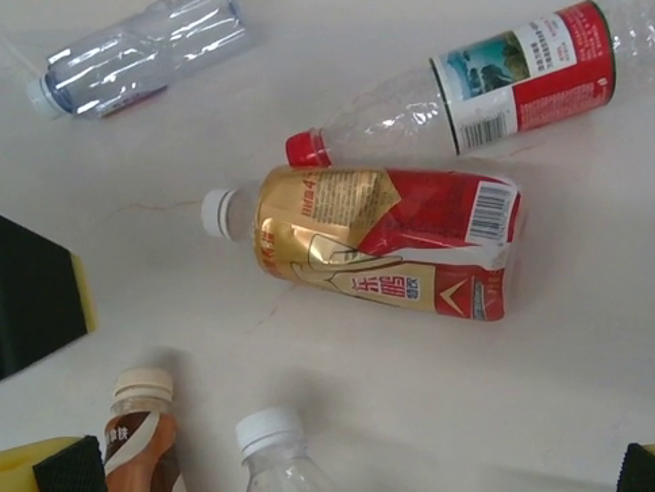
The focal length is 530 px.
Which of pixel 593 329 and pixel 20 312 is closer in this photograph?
pixel 20 312

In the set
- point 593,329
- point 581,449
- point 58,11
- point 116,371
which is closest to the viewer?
point 581,449

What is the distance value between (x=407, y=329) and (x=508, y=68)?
0.498ft

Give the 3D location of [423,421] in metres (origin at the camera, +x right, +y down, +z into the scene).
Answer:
(0.051, 0.092, 0.272)

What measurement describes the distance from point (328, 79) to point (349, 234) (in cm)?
18.1

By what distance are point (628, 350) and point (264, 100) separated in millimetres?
303

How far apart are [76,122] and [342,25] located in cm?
23.9

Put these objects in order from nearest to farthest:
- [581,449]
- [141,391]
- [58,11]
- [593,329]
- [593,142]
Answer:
[581,449] → [593,329] → [141,391] → [593,142] → [58,11]

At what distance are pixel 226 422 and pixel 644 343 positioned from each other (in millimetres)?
230

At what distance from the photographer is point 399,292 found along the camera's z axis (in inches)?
11.08

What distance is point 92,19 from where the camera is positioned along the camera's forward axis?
0.533 metres

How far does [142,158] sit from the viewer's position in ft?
1.390

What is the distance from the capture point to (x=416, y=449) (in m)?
0.267

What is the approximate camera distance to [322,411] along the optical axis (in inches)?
11.43

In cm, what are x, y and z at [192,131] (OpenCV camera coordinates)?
(-10.4, -8.8, 42.3)

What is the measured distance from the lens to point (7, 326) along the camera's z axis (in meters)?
0.181

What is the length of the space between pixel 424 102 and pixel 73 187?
28.9cm

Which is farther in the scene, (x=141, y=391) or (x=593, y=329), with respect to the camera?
(x=141, y=391)

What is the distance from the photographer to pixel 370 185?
27.2 cm

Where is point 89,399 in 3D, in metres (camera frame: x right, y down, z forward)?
(-0.150, 0.097, 0.336)

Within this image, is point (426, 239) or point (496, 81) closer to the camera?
point (426, 239)

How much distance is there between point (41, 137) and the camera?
472 mm

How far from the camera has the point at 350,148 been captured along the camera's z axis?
0.326 metres
